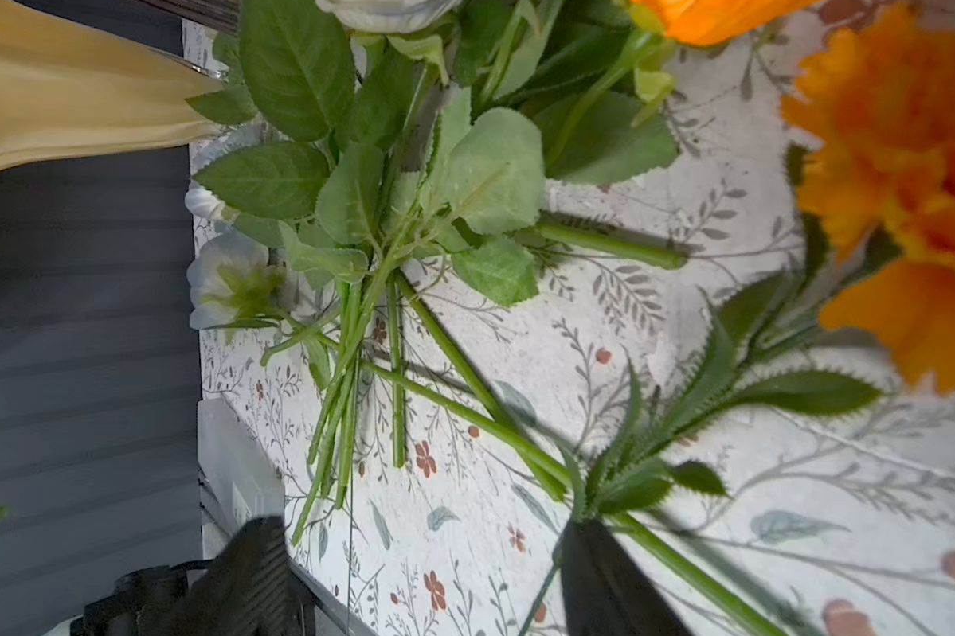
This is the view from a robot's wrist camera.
Do you disagree or agree: the gripper isn't to the left of the yellow ruffled vase at (33, 86) in the wrist camera image.
A) disagree B) agree
B
With the picture turned half a revolution, where would the yellow ruffled vase at (33, 86) lie relative to the gripper, right or left?
A) right B) left
A
